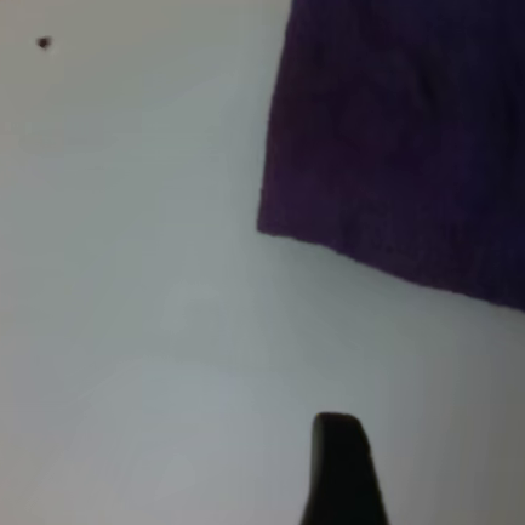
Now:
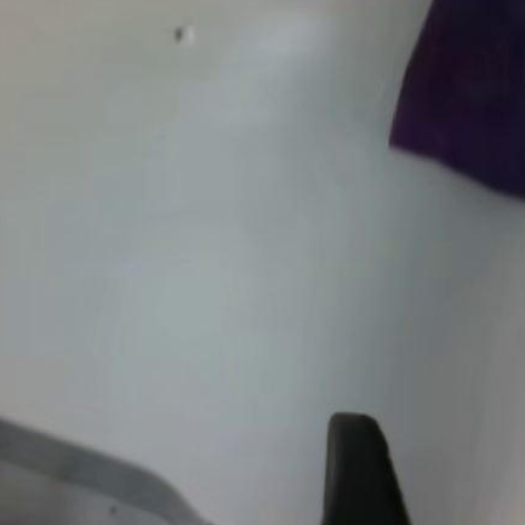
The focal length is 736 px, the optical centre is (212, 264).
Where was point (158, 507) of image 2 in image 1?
out of view
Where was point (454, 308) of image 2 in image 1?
[450, 437]
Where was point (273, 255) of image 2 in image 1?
[189, 361]
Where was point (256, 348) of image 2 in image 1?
[171, 498]
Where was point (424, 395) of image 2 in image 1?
out of view
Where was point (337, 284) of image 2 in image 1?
[281, 403]
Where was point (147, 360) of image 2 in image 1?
[18, 517]
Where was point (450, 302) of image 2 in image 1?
[444, 429]
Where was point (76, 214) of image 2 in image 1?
out of view
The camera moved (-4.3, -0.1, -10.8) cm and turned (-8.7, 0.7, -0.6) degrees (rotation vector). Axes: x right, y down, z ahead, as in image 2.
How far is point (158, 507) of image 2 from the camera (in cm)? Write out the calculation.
Same point in image 1: out of view, so can't triangulate
Depth by eye ≈ 43.7 cm
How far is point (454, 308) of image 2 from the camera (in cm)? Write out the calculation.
Same point in image 1: (450, 437)
Lens distortion: small
With the camera's turn undone = (450, 437) rotated by (8.7, -0.7, 0.6) degrees = (433, 324)
Parallax in x = 433 − 454 = -21 px
Pixels from centre = 433 − 212 = 221 px
Depth = (focal length × move right − pixels from centre × move ahead) ÷ parallax = (736 × (-4.3) − 221 × (-10.8)) ÷ (-21) = (-3164.8 − (-2386.8)) ÷ (-21) = -778 ÷ (-21) = 37.0 cm
